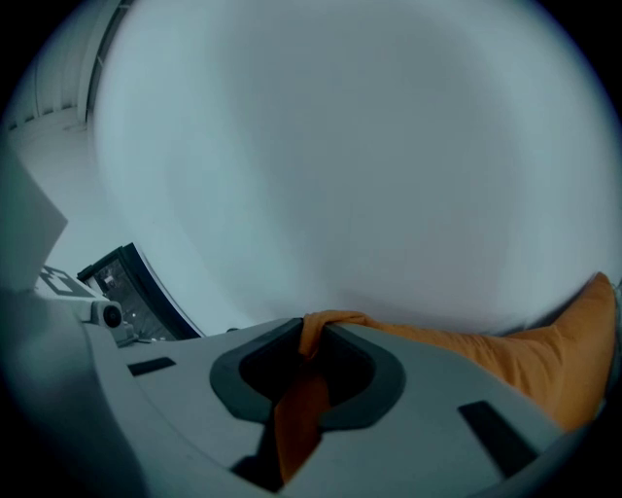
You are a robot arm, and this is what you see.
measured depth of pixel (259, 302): 288 mm
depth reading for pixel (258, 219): 195 mm
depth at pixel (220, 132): 150 mm
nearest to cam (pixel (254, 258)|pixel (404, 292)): pixel (404, 292)
